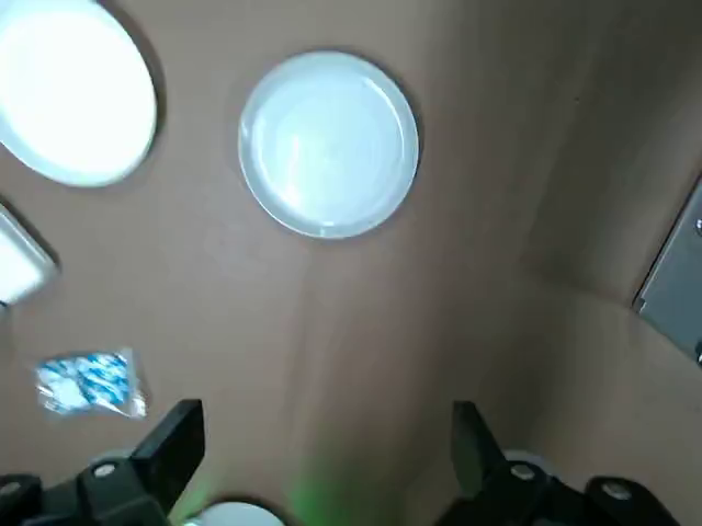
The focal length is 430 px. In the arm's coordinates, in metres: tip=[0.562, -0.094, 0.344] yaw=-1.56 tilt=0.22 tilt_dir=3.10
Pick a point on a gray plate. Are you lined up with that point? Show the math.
Gray plate: at (329, 143)
Going straight down, the gripper lands at: (354, 210)
Offset right in the picture ≈ -0.025 m
Offset up in the picture ≈ 0.073 m
Picture right, in the arm's axes = (cos(yaw), sin(yaw)) = (cos(-1.56), sin(-1.56)) = (0.011, -1.000)
Picture up, in the arm's axes = (-sin(yaw), cos(yaw)) = (1.000, 0.011)
Move = offset right × picture right + offset up × picture up = -0.025 × (0.011, -1.000) + 0.073 × (1.000, 0.011) = (0.073, 0.026) m
Target = tip + move = (0.562, -0.094) + (0.073, 0.026) = (0.635, -0.068) m
Length of the move = √(0.073² + 0.026²) = 0.077 m
Lined up (within 0.02 m)? 0.077 ≥ 0.02, so no
